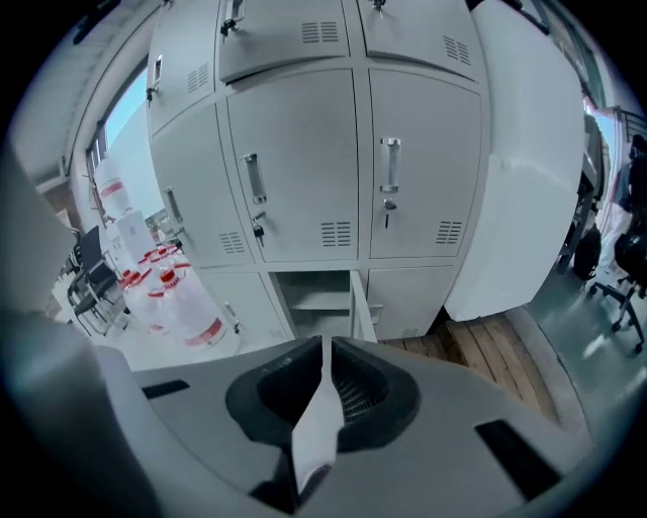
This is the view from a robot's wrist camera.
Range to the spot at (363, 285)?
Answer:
~45.1 centimeters
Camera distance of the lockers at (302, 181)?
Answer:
~30.8 centimeters
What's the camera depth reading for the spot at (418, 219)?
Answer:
~33.2 centimeters
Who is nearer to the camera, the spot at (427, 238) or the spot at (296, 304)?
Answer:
the spot at (427, 238)
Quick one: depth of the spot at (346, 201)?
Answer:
~32.7 centimeters
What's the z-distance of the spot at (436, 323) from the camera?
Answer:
~52.5 centimeters
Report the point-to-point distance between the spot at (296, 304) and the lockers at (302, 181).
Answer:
~44.6 centimeters
